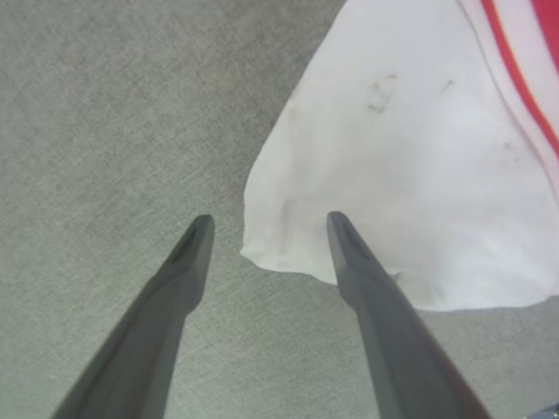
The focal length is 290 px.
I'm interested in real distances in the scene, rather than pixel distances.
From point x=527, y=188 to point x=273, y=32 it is 11.6 centimeters.
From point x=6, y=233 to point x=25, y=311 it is 4.9 centimeters.
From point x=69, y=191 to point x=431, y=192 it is 16.0 centimeters.
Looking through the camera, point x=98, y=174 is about 12.5 centimeters away.
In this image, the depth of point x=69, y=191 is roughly 13.0 centimeters.
